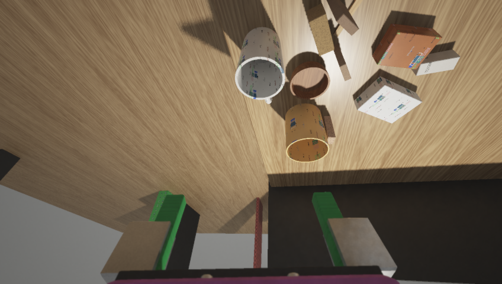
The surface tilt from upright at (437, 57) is 0 degrees.
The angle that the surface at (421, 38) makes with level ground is 1 degree.
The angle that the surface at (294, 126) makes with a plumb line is 1 degree.
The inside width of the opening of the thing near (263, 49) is 7.0 centimeters.
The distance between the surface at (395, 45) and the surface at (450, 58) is 11.0 centimeters.
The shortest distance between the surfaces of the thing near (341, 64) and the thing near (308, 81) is 2.2 centimeters.
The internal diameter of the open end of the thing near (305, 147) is 8.7 centimeters.
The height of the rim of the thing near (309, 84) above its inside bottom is 2.1 centimeters.
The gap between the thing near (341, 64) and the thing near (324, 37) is 1.6 centimeters.
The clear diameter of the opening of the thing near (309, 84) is 7.0 centimeters.
